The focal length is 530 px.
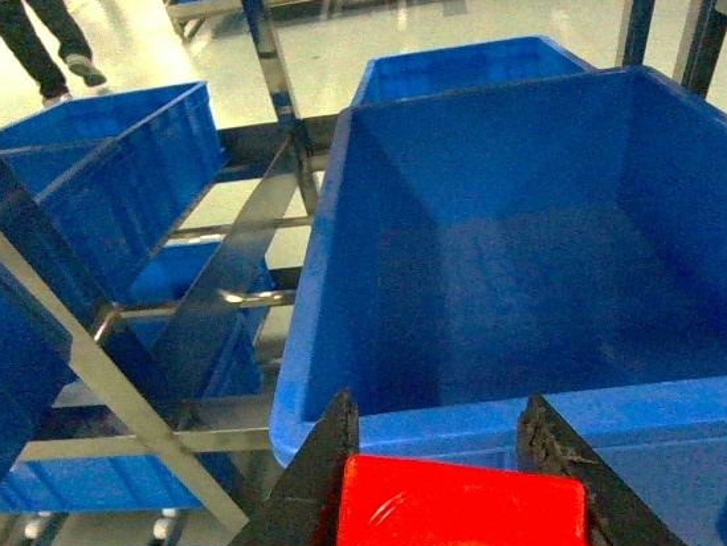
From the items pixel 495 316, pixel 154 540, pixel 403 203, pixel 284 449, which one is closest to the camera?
pixel 284 449

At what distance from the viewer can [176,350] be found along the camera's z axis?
534mm

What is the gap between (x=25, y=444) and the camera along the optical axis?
0.521 meters

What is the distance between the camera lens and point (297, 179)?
3.557 feet

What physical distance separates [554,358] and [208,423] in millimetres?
331

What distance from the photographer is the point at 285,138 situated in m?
1.092

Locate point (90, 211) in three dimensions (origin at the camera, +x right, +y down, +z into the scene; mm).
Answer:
(-325, -73, 645)

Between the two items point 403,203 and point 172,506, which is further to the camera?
point 172,506

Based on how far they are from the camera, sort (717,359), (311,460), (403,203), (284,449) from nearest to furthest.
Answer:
(311,460)
(284,449)
(717,359)
(403,203)

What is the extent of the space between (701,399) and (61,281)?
401mm

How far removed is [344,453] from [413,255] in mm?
584

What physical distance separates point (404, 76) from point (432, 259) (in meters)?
0.507

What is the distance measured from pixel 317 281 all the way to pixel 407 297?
26.8cm

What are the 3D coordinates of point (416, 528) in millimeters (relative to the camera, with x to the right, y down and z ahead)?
(7, 32, 65)

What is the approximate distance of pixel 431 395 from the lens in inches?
18.77

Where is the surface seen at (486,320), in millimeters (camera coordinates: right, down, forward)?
(128, 49, 545)

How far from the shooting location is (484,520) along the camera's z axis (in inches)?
2.51

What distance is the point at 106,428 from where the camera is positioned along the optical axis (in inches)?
20.21

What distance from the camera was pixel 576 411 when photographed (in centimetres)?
22.9

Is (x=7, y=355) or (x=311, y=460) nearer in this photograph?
(x=311, y=460)

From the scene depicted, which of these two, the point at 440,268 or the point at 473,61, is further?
the point at 473,61

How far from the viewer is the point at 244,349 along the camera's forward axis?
3.472 ft

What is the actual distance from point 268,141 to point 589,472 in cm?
109.9
